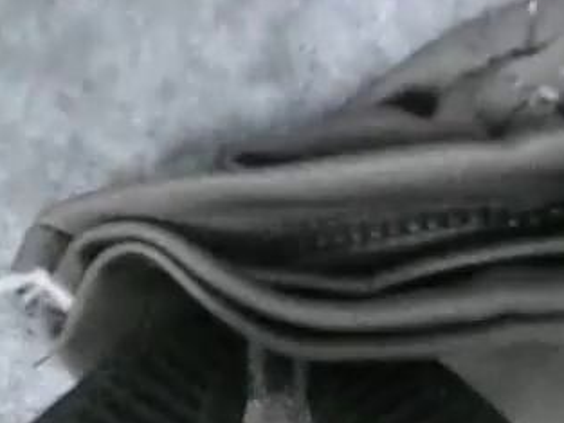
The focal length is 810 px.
How far does the camera sit from the surface at x=65, y=225? I need it in mm. Reply in plain English. 123 millimeters.
Tell me how far into the scene the surface at x=321, y=283 sits, measured from the camera. I need it in mm. Reply in plain English. 116 millimeters.
Straight-line distance, the surface at x=141, y=78 to the surface at x=90, y=8? I need it in mm. Reply in plain English. About 11 millimeters.
Can you tell if the surface at x=348, y=240 is more than 200 millimeters away from the camera? No
Can you tell how far the surface at x=90, y=8 is from the camera? I need it in mm. Reply in plain English. 107 millimeters or so.
What is the direct line distance between the surface at x=321, y=283 and the surface at x=348, y=240? I need it in mm. Reply in plain English. About 7 millimeters.
How much distance separates the camera from the surface at x=476, y=166? I need it in mm. Reply in plain English. The surface at x=476, y=166 sits about 104 millimeters away.
Does the surface at x=141, y=78 sit beyond the 300 millimeters mark from the camera? No
